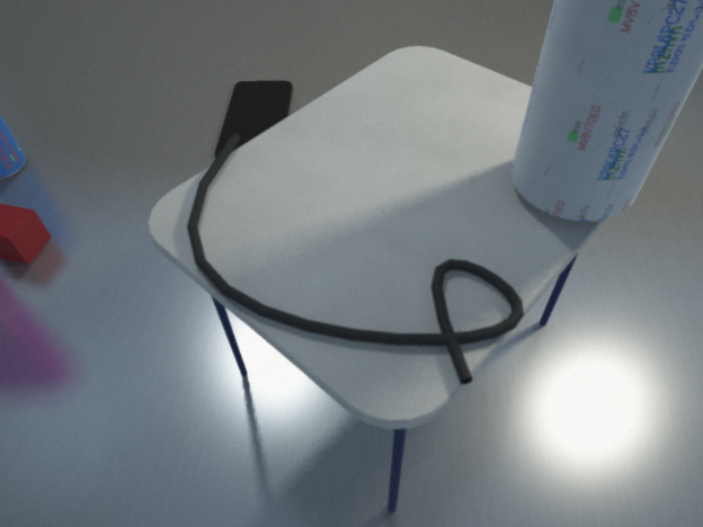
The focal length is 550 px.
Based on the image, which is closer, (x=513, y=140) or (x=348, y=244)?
(x=348, y=244)

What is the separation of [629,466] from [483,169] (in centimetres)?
25.4

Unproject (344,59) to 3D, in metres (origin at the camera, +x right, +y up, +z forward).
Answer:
(-0.010, 0.290, 0.779)

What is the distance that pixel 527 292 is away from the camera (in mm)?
271

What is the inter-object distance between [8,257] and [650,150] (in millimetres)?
564

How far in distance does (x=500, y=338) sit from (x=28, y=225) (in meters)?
0.485

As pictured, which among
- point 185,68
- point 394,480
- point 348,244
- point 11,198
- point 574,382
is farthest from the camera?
point 185,68

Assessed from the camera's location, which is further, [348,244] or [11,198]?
[11,198]

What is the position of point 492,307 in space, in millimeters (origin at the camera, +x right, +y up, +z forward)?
(68, -22, 266)

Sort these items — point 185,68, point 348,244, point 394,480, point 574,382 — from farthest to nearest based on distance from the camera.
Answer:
point 185,68
point 574,382
point 394,480
point 348,244

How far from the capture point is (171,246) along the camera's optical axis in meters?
0.297

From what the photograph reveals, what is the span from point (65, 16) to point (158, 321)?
25.89 inches

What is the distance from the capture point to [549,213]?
0.297 m

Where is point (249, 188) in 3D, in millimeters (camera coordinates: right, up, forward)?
(-60, 44, 325)

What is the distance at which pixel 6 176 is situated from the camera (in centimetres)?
62.7

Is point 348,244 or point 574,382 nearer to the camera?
point 348,244

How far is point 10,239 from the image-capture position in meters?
0.520

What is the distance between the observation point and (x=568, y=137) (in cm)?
26.1

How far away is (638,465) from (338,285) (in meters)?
0.290

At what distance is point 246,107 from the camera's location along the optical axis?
0.696 meters

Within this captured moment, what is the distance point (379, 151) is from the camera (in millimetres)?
344

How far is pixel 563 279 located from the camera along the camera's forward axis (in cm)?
43.5

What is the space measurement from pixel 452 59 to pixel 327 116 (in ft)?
0.375
